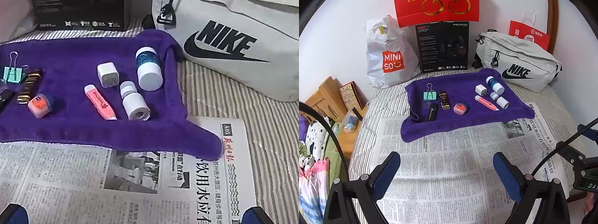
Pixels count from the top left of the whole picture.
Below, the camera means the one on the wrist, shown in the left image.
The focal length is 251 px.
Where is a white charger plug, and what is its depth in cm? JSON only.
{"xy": [107, 75], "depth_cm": 36.7}
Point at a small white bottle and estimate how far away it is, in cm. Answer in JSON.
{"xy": [133, 101], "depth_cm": 32.2}
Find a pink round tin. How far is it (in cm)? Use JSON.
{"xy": [40, 105], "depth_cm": 33.1}
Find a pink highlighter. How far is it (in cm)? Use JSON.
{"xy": [100, 101], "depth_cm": 34.4}
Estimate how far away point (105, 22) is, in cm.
50.3
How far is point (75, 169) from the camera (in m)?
0.293
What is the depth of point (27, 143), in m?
0.318
